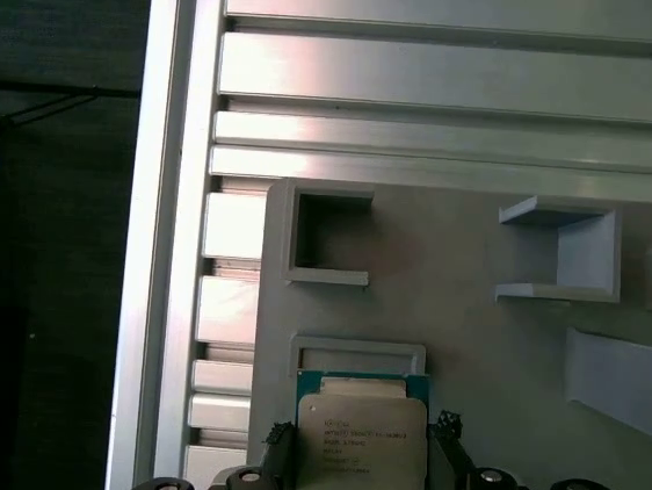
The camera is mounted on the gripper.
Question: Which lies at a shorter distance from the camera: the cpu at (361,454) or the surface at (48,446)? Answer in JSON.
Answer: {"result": "cpu at (361,454)"}

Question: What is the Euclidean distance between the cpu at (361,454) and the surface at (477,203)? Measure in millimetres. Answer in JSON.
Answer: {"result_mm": 123}

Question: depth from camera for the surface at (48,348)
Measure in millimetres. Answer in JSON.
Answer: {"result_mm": 1060}

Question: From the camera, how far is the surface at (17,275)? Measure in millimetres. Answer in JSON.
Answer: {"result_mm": 1081}

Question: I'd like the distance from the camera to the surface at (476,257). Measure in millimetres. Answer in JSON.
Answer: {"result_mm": 209}

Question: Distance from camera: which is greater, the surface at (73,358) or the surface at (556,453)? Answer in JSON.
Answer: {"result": "surface at (73,358)"}

